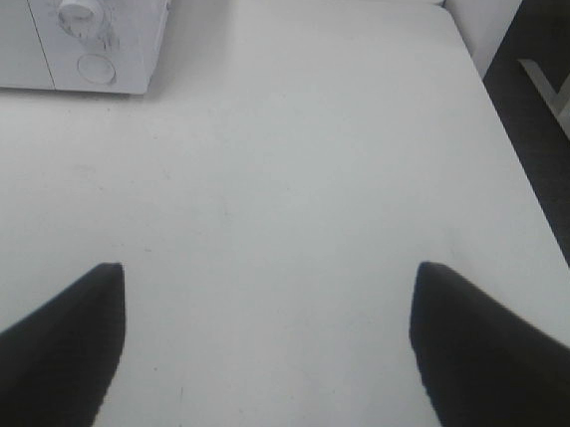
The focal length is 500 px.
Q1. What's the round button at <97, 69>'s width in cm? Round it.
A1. Around 4 cm

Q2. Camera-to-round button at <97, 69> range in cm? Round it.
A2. Around 50 cm

